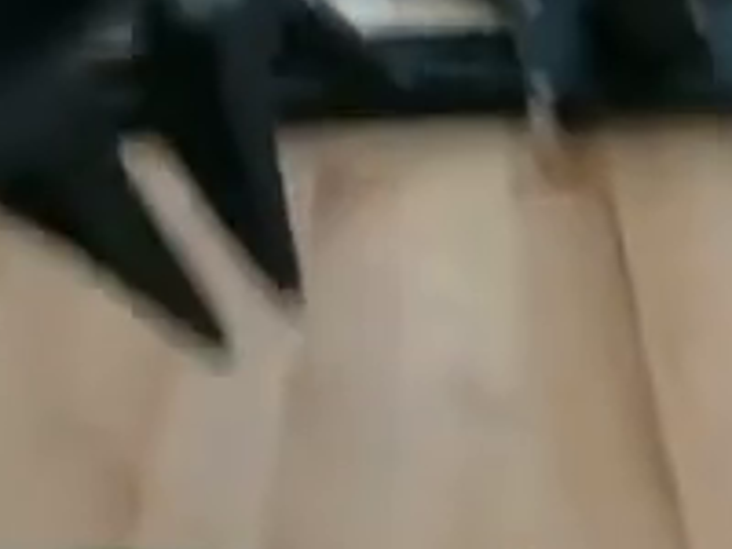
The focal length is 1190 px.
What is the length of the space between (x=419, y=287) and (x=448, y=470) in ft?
0.371

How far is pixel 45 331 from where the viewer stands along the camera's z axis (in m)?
0.503

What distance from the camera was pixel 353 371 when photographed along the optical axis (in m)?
0.471

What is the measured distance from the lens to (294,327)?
1.626 ft

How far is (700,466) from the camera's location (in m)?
0.418

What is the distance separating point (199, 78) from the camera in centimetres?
29.7

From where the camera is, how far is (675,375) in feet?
1.504

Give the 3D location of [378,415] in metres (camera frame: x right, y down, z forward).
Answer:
(0.004, 0.054, 0.447)

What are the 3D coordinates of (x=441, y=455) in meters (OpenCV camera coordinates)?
(0.026, 0.066, 0.428)

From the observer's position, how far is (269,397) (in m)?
0.460

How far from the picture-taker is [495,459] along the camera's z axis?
1.396ft

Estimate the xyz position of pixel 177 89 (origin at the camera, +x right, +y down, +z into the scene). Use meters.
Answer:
(-0.048, -0.046, 0.305)

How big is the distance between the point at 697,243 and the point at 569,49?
14.8 centimetres

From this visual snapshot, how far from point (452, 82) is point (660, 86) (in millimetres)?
100

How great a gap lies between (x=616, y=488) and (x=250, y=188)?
0.603ft

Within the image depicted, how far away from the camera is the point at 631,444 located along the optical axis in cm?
42.8

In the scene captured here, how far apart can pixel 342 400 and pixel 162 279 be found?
7.08 inches
